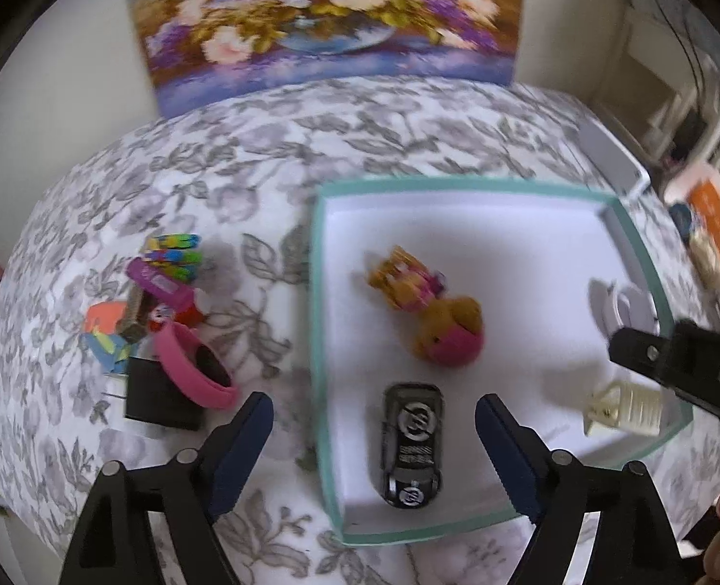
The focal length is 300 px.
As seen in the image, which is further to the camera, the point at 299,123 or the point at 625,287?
the point at 299,123

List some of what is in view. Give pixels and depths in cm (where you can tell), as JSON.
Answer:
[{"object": "pink band", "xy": [189, 368]}, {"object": "black block", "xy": [161, 399], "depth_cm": 13.6}, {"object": "black toy car", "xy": [411, 445], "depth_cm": 12.8}, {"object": "flower painting", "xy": [333, 26]}]

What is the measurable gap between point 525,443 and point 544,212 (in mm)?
226

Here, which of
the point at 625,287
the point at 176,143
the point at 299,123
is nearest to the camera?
the point at 625,287

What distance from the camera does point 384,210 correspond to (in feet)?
0.744

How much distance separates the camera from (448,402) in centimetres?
16.1

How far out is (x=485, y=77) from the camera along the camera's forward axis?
0.344 metres

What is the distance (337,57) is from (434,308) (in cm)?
40.1

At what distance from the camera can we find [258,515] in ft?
0.445

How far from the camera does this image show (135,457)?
15.0cm

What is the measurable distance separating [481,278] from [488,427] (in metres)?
0.128

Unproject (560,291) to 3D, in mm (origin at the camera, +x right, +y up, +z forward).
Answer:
(152, 3, 189)

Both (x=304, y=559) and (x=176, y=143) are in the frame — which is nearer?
(x=304, y=559)

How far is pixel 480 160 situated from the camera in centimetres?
25.8

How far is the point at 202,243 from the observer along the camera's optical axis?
0.229 metres

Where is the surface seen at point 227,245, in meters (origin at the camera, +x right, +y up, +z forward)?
(-0.108, 0.040, 0.226)

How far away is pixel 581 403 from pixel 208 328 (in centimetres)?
27.0

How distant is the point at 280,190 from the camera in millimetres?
247
